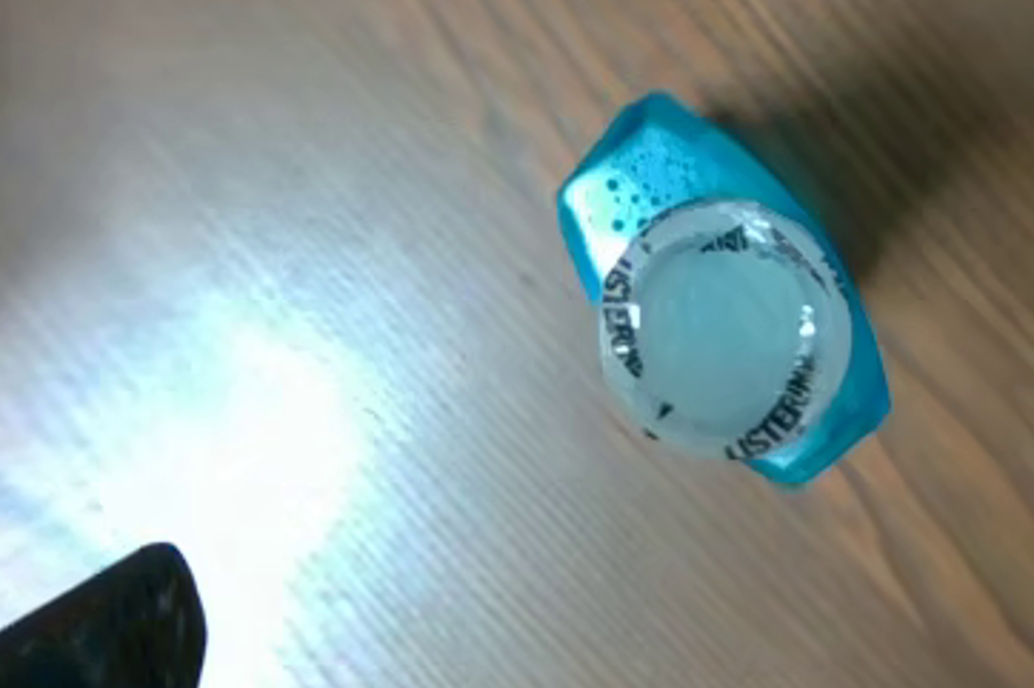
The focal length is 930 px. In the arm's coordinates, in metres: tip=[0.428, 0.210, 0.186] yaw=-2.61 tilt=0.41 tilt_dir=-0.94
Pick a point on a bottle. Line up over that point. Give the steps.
Bottle: pixel (741, 361)
Where the gripper would land: (670, 361)
Offset right in the image ≈ 0.011 m
Offset up in the image ≈ 0.023 m
Image right, in the arm's axes = (cos(yaw), sin(yaw)) = (cos(-2.61), sin(-2.61)) = (-0.862, -0.507)
Image up, in the arm's axes = (-sin(yaw), cos(yaw)) = (0.507, -0.862)
Move = offset right × image right + offset up × image up = 0.011 × (-0.862, -0.507) + 0.023 × (0.507, -0.862) = (0.002, -0.025) m
Target = tip + move = (0.428, 0.210) + (0.002, -0.025) = (0.430, 0.185) m
Distance to move = √(0.002² + (-0.025)²) = 0.025 m
Already lined up (within 0.02 m)? 0.025 ≥ 0.02, so no
